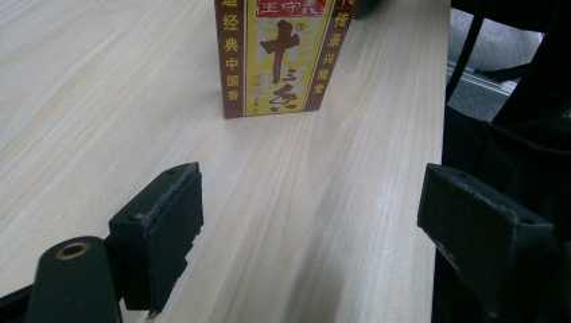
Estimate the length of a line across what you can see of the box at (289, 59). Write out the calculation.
Physical size ~ 5.7 cm
Endpoints: (220, 59), (336, 59)
Size in pixels = 336 - 220 = 116 px
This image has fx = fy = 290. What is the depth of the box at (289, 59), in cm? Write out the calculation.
Distance from the camera = focal length * physical size / size in pixels = 290 * 5.7 / 116 = 14.2 cm
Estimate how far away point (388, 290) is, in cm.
13.6
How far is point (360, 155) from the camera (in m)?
0.17
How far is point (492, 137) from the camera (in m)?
0.27
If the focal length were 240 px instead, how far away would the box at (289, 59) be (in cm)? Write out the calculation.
Distance from the camera = focal length * physical size / size in pixels = 240 * 5.7 / 116 = 11.8 cm
